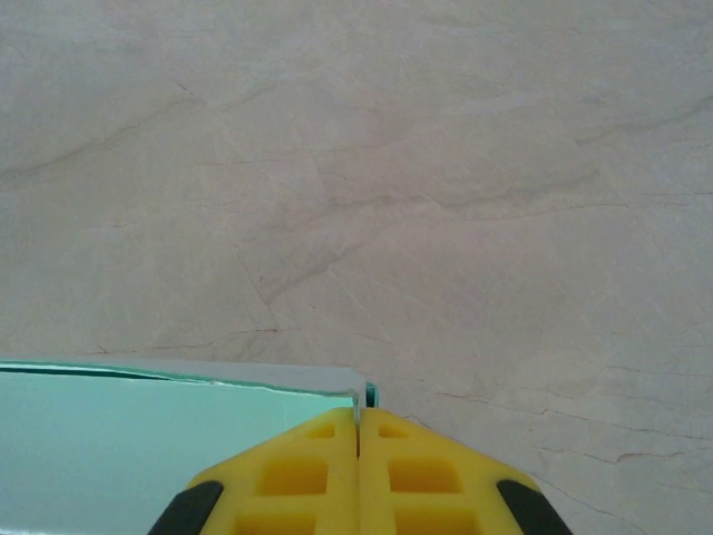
I need to know which is nearer the camera, the point at 222,144 or the point at 251,263.
Answer: point at 251,263
I need to know which is nearer the camera, the point at 247,235 or the point at 394,409.
Answer: point at 394,409
How far apart, point to point, are the point at 662,48 and the point at 247,235? [centimetres]
Answer: 28.8
Would the point at 662,48 be more than 70 centimeters from the camera in this shot? (Y/N)
Answer: N.
Estimate the distance between the camera and the point at 477,109. [centimetres]
Answer: 27.6
